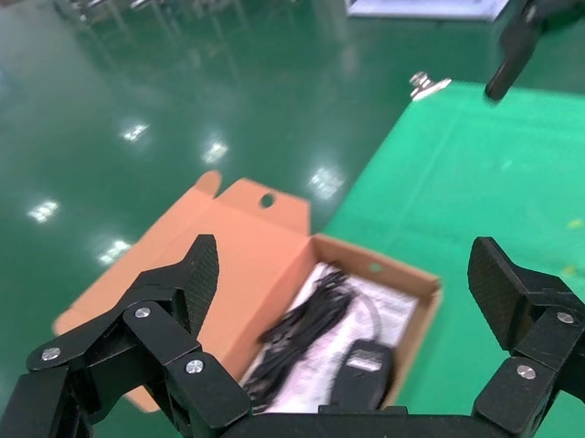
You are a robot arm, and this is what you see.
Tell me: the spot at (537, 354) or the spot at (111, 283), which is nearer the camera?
the spot at (537, 354)
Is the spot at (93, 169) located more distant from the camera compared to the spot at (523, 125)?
yep
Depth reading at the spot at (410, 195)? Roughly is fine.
58cm
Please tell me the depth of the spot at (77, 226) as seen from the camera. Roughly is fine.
74cm
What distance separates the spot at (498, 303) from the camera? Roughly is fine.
13cm
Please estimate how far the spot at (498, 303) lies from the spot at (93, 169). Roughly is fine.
88cm
